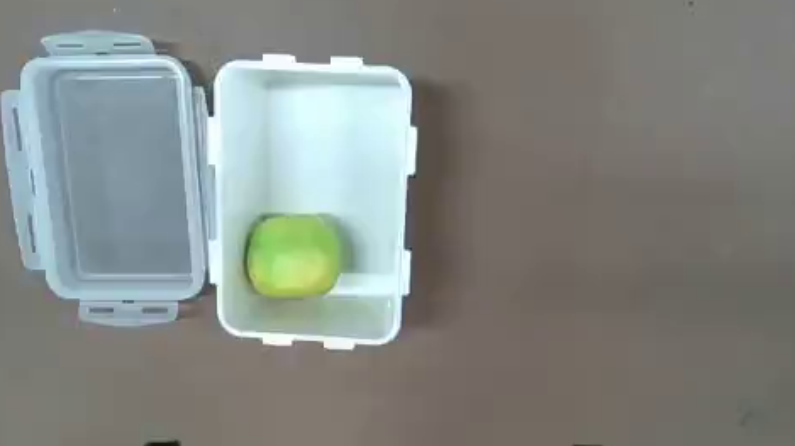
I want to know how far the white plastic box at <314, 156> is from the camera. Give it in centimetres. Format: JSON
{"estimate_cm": 60.2}
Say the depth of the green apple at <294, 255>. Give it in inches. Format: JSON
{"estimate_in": 21.3}
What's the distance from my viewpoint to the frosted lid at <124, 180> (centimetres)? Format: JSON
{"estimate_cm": 61.6}
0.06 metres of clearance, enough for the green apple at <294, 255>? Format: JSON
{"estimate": false}
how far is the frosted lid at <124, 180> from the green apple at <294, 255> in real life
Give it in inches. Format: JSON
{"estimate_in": 7.9}
